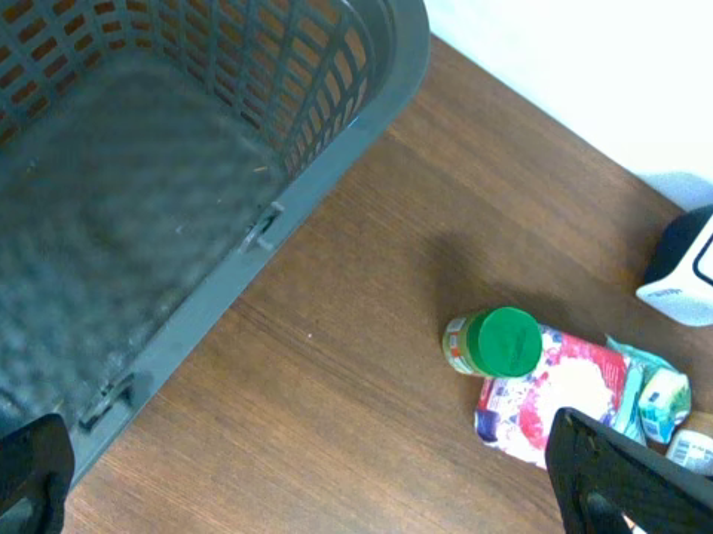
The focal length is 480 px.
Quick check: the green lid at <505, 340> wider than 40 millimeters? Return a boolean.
True
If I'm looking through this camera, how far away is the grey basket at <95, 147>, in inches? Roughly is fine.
18 inches
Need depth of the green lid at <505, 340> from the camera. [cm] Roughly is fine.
45 centimeters
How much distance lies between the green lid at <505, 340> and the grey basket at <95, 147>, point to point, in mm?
434 millimeters
